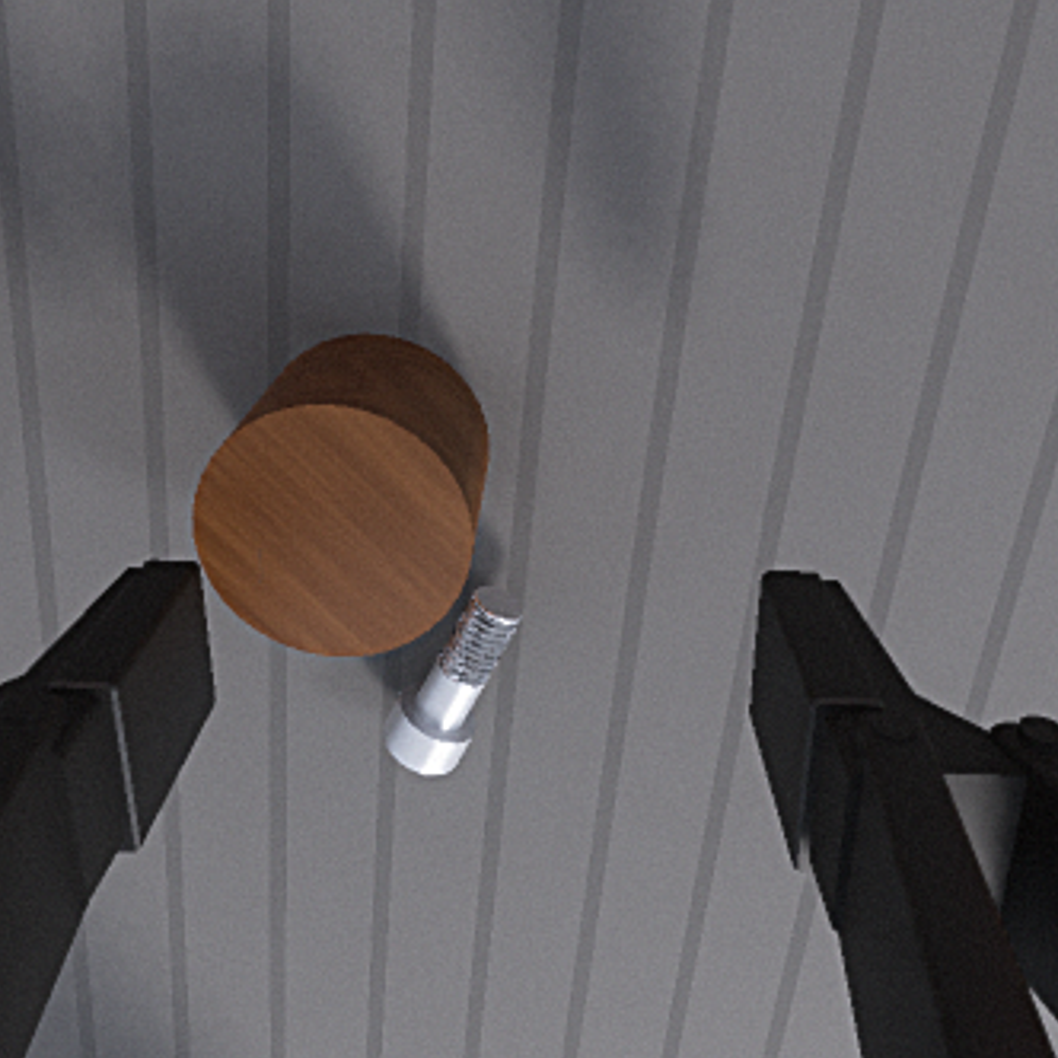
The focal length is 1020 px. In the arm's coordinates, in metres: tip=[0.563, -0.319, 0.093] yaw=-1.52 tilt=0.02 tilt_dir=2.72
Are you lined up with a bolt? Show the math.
Bolt: at (450, 689)
Spot straight below the gripper: (496, 516)
Gap right in the image ≈ -0.007 m
Gap up in the image ≈ -0.029 m
Image right, in the arm's axes = (cos(yaw), sin(yaw)) = (cos(-1.52), sin(-1.52)) = (0.051, -0.999)
Image up, in the arm's axes = (-sin(yaw), cos(yaw)) = (0.999, 0.051)
Move = gap right × image right + gap up × image up = -0.007 × (0.051, -0.999) + (-0.029) × (0.999, 0.051) = (-0.029, 0.006) m
Goal = tip + move = (0.563, -0.319) + (-0.029, 0.006) = (0.534, -0.313) m
Distance to move = √((-0.029)² + 0.006²) = 0.030 m
Lined up (within 0.02 m)? 0.030 ≥ 0.02, so no
